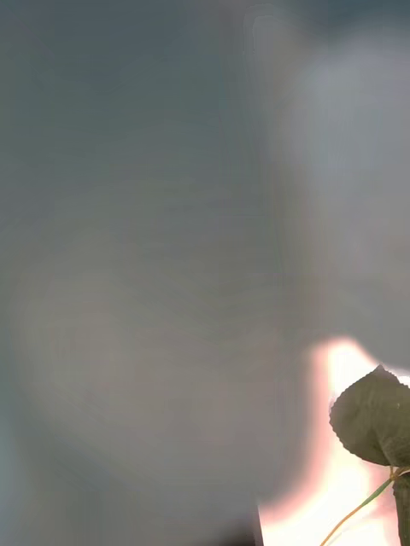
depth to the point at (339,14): 44.1 cm
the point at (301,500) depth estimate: 41.0 cm
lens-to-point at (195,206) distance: 42.2 cm
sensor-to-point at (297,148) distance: 43.9 cm
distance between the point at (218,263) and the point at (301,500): 31.1 cm
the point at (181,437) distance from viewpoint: 41.6 cm
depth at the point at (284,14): 43.6 cm
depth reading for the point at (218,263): 42.1 cm
